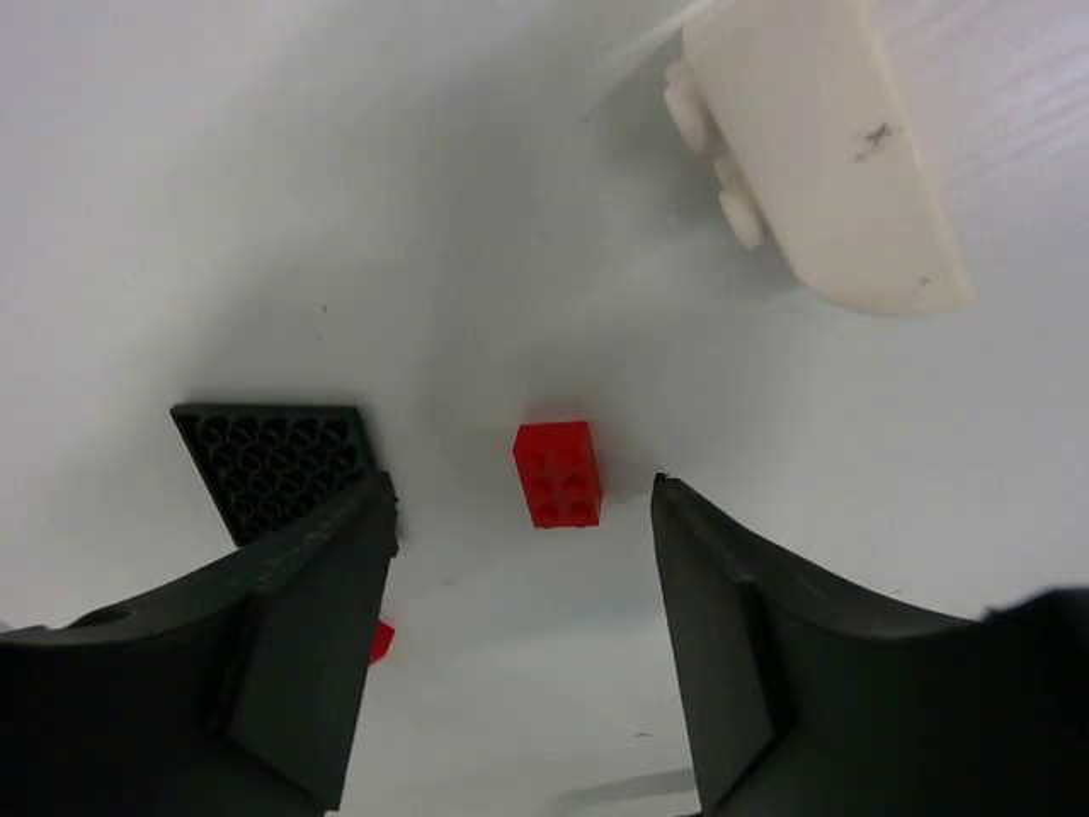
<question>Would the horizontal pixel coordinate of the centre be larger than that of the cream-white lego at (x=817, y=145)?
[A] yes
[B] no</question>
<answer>B</answer>
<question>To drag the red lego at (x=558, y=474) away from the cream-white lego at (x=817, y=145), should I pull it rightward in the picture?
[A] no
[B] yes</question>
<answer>A</answer>
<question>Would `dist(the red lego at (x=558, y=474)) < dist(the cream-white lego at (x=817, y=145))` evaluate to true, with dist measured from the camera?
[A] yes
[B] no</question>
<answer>B</answer>
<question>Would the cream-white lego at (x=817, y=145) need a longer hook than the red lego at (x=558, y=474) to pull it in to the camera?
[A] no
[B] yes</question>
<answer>A</answer>
